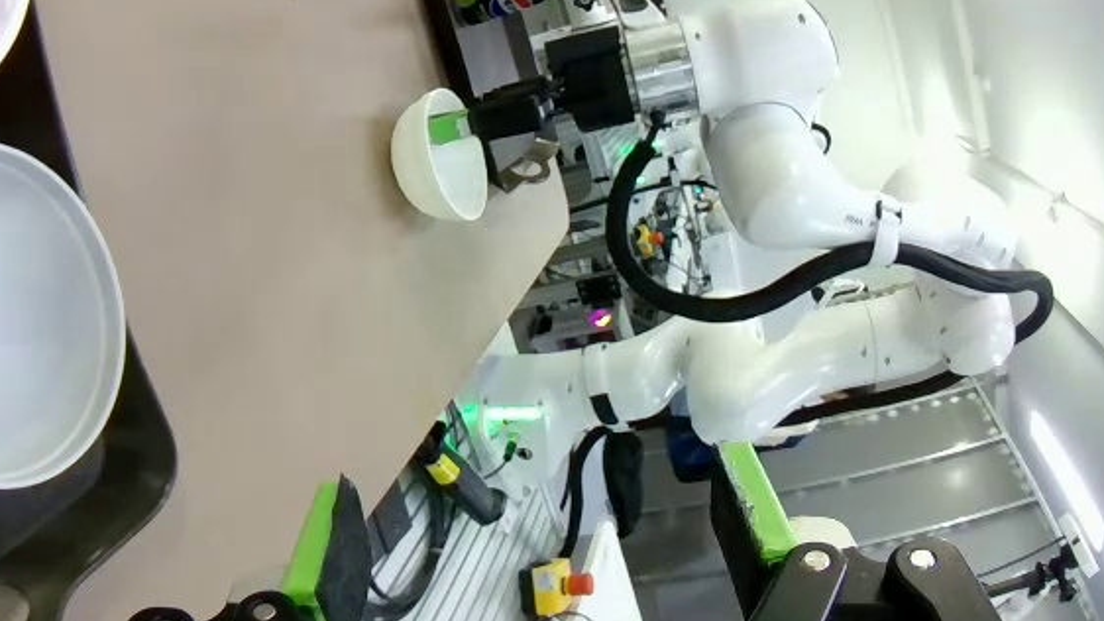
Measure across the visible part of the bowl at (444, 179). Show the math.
True size ≈ 10.5 cm
Edges: (413, 105), (465, 220)
Size in pixels = √((465 - 413)² + (220 - 105)²) = 126 px
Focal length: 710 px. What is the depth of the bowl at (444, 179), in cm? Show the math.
Distance from the camera = focal length × true size / size in pixels = 710 × 10.5 / 126 = 59.2 cm
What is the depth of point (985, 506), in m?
3.02
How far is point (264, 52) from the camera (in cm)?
47.6
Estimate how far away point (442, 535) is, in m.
0.82
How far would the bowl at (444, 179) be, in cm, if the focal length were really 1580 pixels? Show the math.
Distance from the camera = focal length × true size / size in pixels = 1580 × 10.5 / 126 = 131.7 cm
